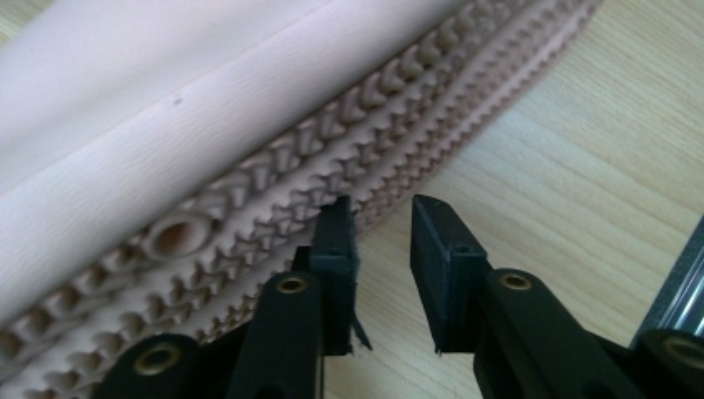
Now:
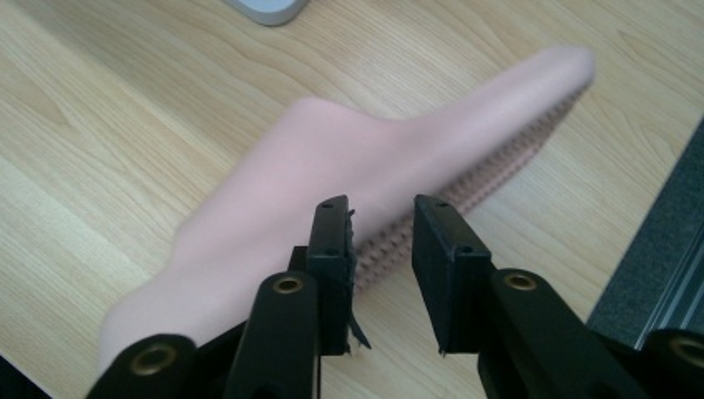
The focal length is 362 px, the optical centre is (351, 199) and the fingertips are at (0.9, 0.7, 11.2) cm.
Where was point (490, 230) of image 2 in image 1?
[512, 160]
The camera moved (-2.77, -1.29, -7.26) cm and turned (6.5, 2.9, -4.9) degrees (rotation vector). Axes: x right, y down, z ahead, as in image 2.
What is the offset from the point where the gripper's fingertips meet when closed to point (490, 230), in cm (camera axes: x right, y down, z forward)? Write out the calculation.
Same point in image 1: (512, 160)
Lens distortion: small
With the camera's turn undone = (512, 160) rotated by (-6.5, -2.9, 4.9) degrees = (491, 214)
Disparity in y = 214 - 230 = -16 px
Pixels from centre = 214 - 199 = 15 px
Depth = (focal length × move down - pixels from centre × move ahead) / disparity = (362 × (-1.29) - 15 × (-7.26)) / (-16) = (-466.98 - (-108.9)) / (-16) = -358.08 / (-16) = 22.4 cm
Right of the camera = (x - centre x) × depth / focal length = (490 - 351) × 22.4 / 362 = 8.6 cm
Down from the camera = (y - centre y) × depth / focal length = (230 - 199) × 22.4 / 362 = 1.9 cm
From the fingertips = (right, down, depth) - fingertips = (8.6, 1.9, 22.4) - (0.9, 0.7, 11.2) = (7.7, 1.2, 11.2) cm
Between the fingers? no
